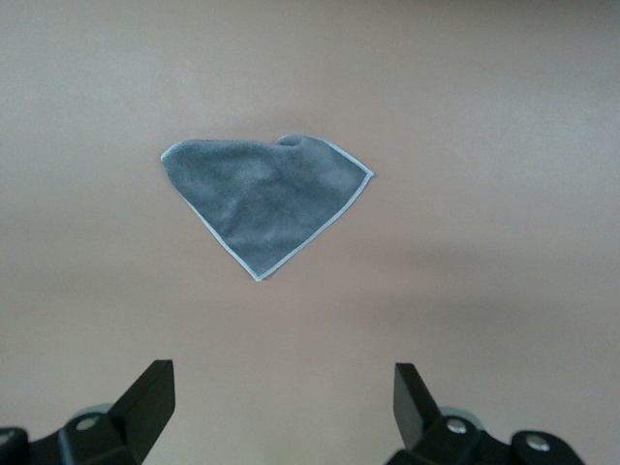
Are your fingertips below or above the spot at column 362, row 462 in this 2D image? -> above
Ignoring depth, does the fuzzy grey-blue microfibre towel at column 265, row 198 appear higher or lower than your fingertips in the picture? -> higher
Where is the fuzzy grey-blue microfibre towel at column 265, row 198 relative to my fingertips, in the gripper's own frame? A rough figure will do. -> 2 in left, 3 in up and 16 in forward
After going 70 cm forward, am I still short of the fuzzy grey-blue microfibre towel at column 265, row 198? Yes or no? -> no
